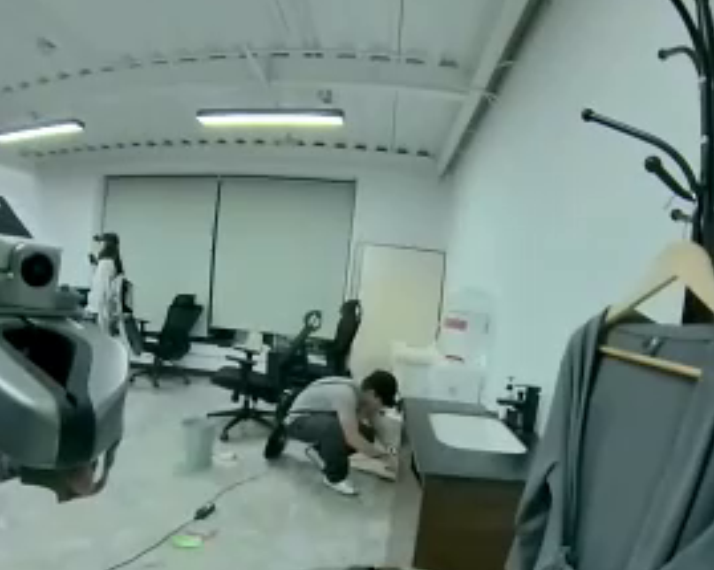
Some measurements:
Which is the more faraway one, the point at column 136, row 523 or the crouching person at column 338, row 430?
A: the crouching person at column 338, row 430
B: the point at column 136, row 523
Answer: A
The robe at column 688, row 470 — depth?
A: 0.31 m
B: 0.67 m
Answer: A
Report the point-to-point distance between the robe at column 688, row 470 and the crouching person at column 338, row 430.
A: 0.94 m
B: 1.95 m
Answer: B
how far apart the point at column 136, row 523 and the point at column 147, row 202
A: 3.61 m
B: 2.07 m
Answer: A
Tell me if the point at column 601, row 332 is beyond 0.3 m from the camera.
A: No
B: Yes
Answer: B
